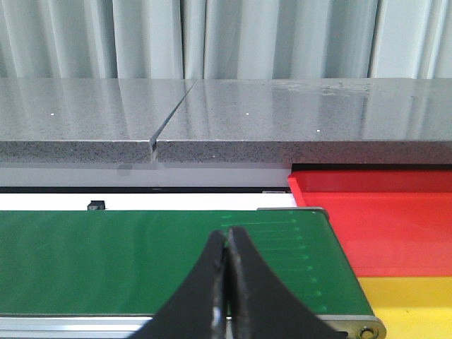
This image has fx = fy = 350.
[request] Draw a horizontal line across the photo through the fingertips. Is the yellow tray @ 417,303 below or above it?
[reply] below
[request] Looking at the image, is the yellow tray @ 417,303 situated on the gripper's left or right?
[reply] right
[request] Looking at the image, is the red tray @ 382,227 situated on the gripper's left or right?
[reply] right
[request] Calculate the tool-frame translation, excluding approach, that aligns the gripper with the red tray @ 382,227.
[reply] right by 21.4 cm; down by 18.4 cm
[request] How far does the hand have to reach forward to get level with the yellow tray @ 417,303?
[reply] ~17.8 cm
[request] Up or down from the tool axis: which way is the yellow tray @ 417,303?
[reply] down
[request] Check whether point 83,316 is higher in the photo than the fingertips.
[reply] no
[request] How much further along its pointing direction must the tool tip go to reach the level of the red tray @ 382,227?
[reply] ~32.5 cm
